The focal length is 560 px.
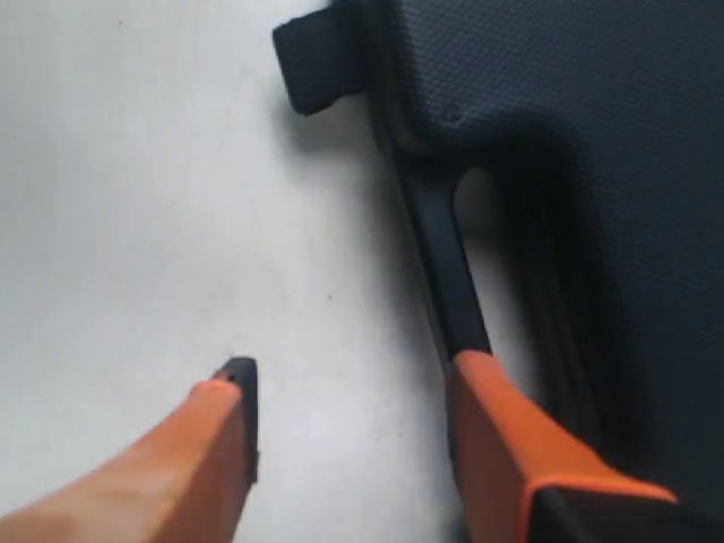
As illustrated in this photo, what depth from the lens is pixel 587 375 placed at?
0.163 meters

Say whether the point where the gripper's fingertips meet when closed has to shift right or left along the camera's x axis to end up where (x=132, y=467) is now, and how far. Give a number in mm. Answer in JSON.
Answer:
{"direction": "left", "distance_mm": 30}

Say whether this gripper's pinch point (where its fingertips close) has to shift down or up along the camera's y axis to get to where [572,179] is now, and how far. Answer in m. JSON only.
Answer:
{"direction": "up", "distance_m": 0.050}

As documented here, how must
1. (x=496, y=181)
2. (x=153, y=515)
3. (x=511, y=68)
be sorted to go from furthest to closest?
(x=496, y=181)
(x=511, y=68)
(x=153, y=515)

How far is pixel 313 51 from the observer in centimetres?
16.8

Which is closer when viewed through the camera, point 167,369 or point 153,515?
point 153,515

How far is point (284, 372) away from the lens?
193mm

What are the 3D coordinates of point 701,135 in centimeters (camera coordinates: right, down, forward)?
(9.1, -3.0, 15.0)

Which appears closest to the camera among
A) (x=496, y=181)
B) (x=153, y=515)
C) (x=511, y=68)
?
(x=153, y=515)

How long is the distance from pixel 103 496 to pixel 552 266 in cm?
13.8

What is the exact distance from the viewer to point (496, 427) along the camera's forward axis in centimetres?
9.1

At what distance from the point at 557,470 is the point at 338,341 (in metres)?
0.124

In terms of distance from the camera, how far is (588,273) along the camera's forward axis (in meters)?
0.153

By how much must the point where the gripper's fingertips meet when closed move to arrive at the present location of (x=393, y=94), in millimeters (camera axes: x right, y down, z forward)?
(9, -72, 27)

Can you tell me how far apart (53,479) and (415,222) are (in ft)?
0.481

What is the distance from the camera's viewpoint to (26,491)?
185mm

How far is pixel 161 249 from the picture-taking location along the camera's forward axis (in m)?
0.190

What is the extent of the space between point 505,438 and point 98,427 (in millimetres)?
152

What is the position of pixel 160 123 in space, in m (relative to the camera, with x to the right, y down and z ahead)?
(-0.068, -0.042, 0.190)

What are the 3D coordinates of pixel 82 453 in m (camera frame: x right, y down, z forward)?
(-0.092, 0.068, 0.187)

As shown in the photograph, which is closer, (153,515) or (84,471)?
(153,515)

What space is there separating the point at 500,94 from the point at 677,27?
0.052m

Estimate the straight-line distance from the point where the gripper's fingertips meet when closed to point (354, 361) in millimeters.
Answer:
76

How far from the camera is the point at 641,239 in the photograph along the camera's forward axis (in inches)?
5.86

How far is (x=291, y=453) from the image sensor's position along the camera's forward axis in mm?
194
